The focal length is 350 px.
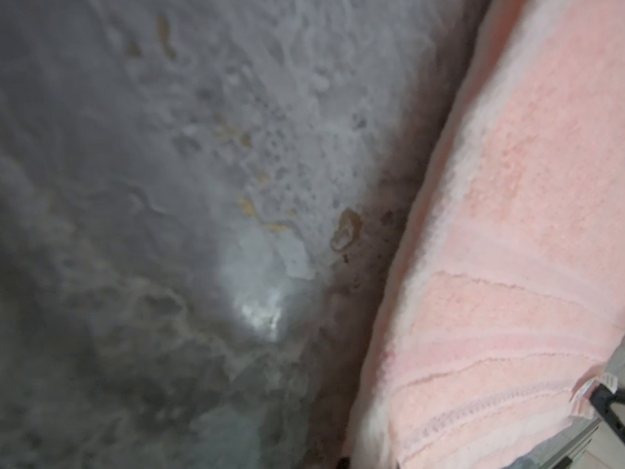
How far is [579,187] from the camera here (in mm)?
99

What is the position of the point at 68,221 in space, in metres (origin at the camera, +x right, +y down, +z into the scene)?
(-0.029, -0.001, 0.049)

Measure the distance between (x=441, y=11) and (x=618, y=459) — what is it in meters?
0.869

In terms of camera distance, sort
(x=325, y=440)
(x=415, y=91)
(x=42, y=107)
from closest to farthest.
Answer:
(x=42, y=107) → (x=415, y=91) → (x=325, y=440)

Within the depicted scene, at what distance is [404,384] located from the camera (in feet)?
0.329

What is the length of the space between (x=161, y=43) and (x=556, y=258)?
5.08 inches

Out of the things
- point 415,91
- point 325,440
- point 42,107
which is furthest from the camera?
point 325,440

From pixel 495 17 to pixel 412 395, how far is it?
9.5 centimetres

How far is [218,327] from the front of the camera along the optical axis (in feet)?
0.213

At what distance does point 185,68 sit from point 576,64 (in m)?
0.079

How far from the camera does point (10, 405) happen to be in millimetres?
52

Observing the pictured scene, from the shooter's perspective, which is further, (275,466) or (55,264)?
(275,466)

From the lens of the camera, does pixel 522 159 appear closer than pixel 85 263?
No

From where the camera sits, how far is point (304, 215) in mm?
66

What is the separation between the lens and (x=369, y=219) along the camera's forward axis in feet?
0.245

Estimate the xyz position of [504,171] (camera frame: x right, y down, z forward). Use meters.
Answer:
(0.045, -0.014, 0.078)

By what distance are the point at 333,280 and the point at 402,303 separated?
0.72 inches

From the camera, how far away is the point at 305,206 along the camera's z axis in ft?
0.216

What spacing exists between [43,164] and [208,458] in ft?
0.191

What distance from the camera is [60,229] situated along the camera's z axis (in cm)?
4.9

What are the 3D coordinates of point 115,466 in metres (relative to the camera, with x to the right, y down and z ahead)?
(-0.033, 0.038, 0.063)

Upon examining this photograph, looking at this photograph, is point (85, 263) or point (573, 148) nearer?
point (85, 263)

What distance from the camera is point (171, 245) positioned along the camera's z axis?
0.056m
